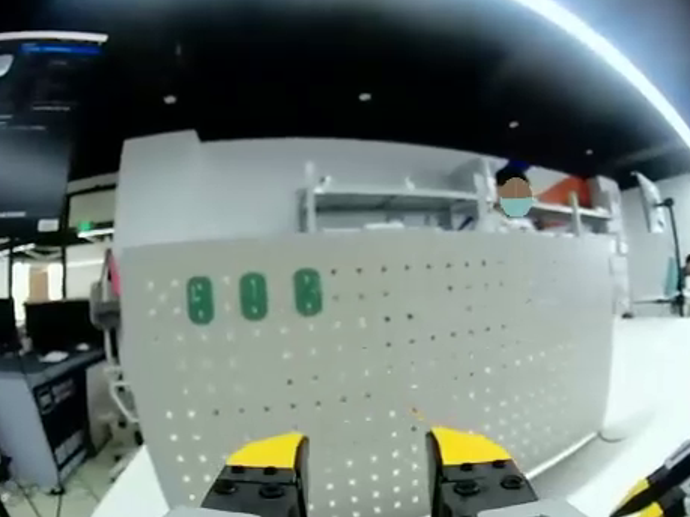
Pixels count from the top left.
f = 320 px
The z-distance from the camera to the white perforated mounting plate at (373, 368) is 12.1 inches.
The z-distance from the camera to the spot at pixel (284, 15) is 63.3 inches.
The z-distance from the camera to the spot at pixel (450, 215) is 124.6 inches.
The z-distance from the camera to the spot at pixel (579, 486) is 10.8 inches.
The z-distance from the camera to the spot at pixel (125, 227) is 91.8 inches.
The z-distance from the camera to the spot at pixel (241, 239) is 11.5 inches.
